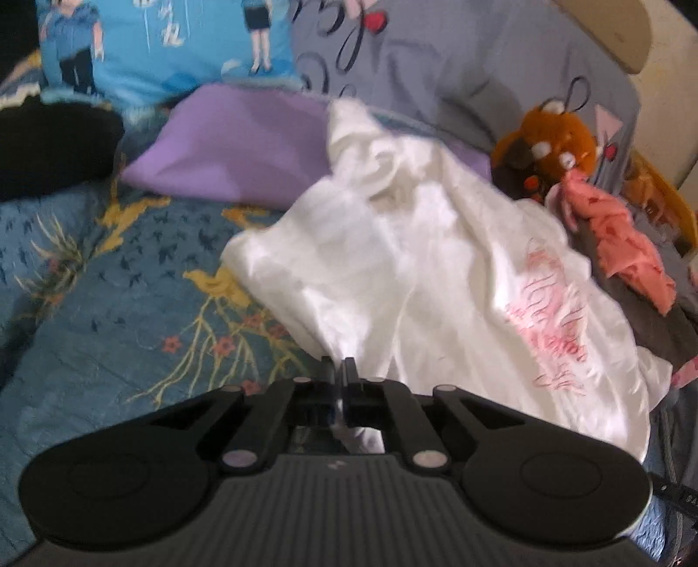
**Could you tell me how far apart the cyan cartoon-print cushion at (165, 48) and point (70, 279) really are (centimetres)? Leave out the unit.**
29.1

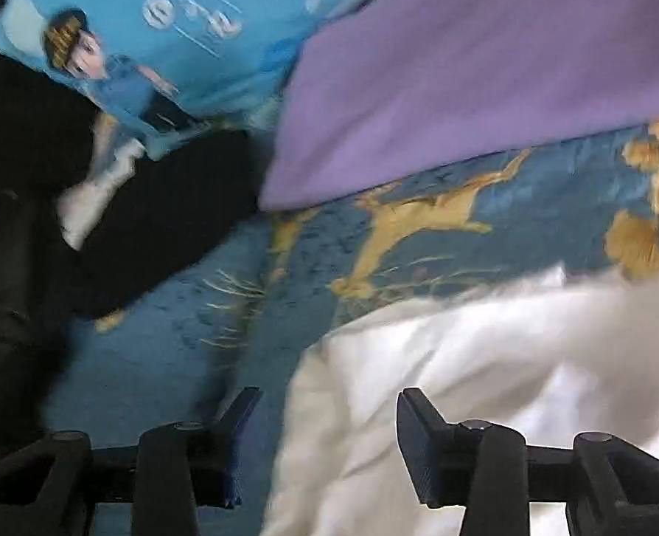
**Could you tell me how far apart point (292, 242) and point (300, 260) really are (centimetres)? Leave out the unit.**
3.6

